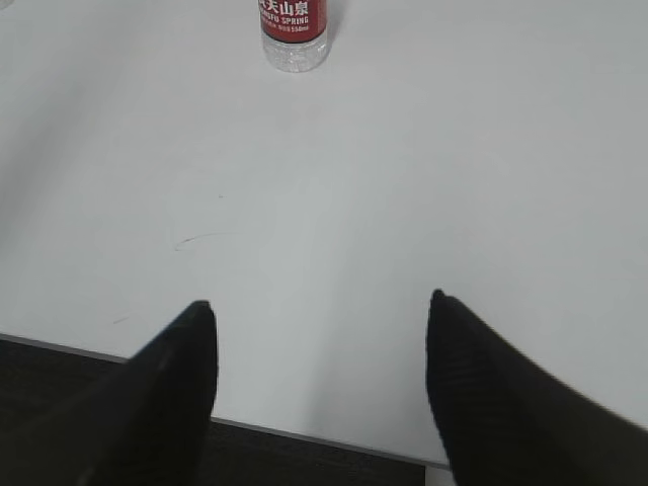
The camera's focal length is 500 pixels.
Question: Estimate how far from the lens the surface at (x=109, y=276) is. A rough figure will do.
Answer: 36 cm

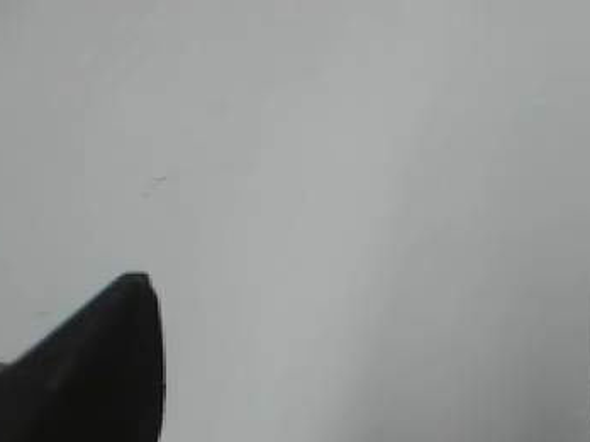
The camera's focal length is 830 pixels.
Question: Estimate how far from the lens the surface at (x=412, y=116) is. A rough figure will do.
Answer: 40 cm

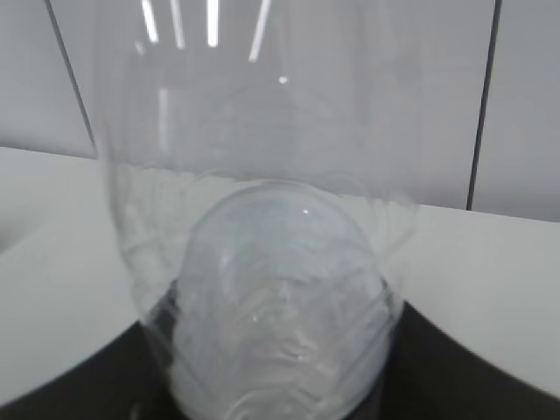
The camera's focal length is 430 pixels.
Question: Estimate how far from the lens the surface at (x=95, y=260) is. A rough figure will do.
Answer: 35 cm

